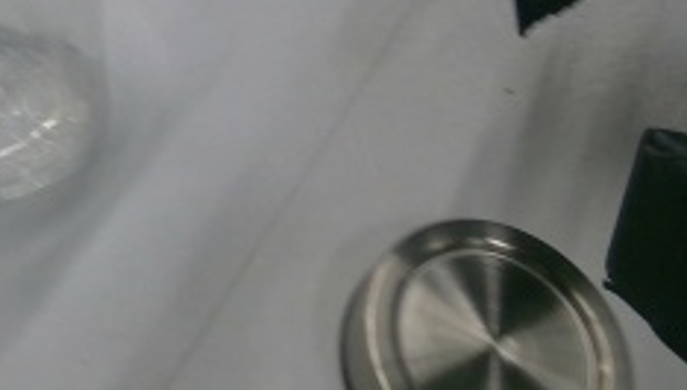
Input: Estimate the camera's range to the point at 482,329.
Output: 17.1 cm
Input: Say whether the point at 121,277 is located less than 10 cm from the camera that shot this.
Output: No
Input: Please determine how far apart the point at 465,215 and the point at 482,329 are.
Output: 5.0 cm
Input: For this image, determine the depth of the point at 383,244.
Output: 19.8 cm
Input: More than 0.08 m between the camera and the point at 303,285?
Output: Yes
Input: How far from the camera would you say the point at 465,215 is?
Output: 21.2 cm
